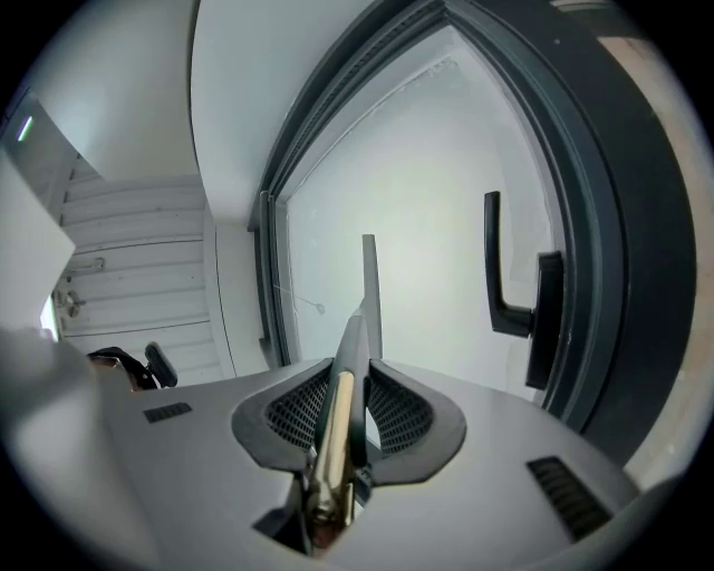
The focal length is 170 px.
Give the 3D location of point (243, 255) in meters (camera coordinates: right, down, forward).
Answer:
(-0.860, -0.170, 1.155)

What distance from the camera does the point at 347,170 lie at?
1.316 ft

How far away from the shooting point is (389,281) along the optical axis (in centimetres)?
33.1

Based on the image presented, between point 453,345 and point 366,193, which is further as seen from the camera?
point 366,193

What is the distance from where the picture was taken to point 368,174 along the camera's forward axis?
0.35 meters

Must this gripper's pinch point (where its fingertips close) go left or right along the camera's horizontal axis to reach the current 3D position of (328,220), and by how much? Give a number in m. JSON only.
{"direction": "left", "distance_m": 0.075}

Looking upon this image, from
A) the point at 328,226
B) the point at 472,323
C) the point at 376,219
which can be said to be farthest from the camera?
the point at 328,226

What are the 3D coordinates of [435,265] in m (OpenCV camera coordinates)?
(0.127, -0.019, 0.254)

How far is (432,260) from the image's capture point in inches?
10.16

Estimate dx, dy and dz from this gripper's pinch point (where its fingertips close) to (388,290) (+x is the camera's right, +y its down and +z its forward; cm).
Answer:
(7.3, -2.8, 22.7)

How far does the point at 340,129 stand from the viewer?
1.130 ft

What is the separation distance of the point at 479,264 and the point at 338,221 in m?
0.36

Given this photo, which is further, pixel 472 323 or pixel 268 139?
pixel 268 139

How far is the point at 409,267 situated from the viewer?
11.53 inches

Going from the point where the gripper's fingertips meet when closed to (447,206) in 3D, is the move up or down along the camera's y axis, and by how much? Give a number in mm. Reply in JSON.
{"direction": "up", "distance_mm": 161}

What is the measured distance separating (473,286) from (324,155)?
522 millimetres

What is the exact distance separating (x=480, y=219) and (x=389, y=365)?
0.728 ft

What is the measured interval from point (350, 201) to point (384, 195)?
11.1cm

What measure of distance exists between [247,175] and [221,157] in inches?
6.13

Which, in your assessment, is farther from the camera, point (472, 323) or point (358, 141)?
point (358, 141)

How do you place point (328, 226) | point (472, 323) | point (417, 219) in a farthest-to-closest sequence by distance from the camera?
1. point (328, 226)
2. point (417, 219)
3. point (472, 323)

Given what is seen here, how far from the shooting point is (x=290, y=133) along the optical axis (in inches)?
15.19

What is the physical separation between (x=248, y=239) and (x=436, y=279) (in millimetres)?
1358

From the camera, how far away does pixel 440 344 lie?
0.829ft

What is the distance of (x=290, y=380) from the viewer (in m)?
0.07

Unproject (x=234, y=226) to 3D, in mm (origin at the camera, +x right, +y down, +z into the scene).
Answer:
(-929, -393, 1110)

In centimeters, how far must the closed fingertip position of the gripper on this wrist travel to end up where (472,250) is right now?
21.6
